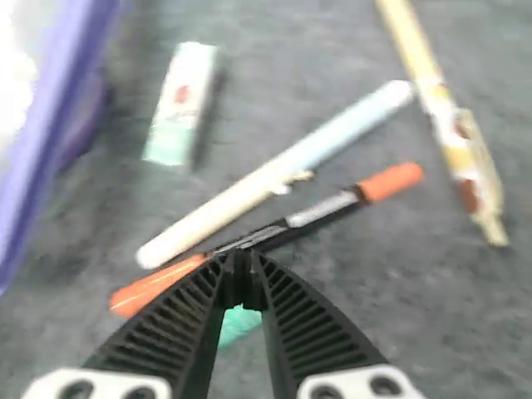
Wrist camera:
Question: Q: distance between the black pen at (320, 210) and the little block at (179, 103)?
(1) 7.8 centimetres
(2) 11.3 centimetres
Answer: 1

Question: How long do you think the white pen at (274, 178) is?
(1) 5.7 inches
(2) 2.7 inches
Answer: 1

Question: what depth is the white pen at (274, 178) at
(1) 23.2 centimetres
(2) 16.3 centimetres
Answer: 2

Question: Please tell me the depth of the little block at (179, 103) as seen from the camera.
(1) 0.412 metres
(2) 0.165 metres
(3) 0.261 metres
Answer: 2

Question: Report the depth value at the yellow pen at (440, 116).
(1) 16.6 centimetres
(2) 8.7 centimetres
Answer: 1

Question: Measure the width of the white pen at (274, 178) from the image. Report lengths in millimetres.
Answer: 17 millimetres

